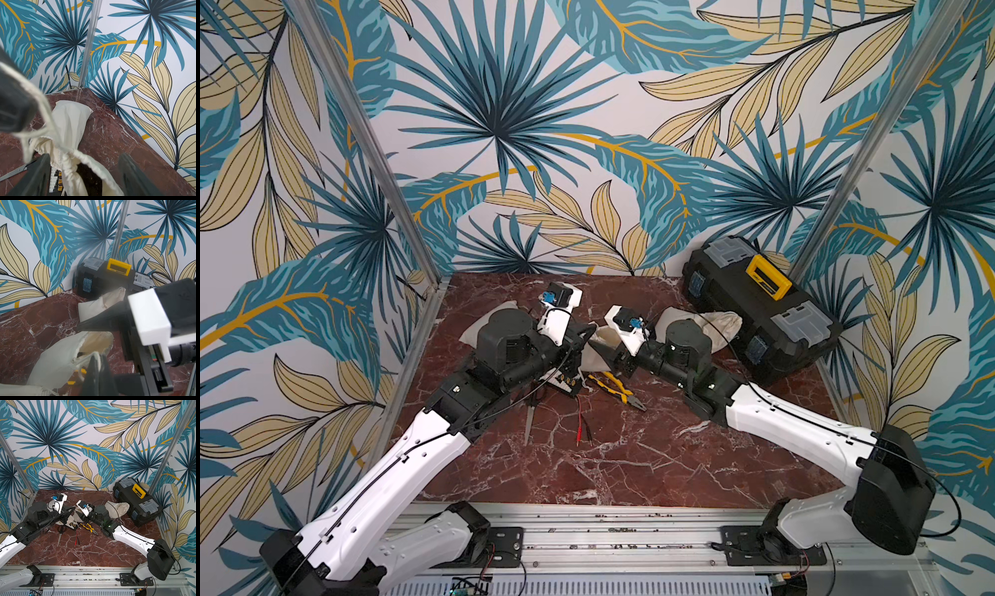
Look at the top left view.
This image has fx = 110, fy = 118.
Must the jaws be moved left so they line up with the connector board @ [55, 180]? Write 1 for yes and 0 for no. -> 1
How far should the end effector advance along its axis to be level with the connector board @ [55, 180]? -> 4.7 inches.
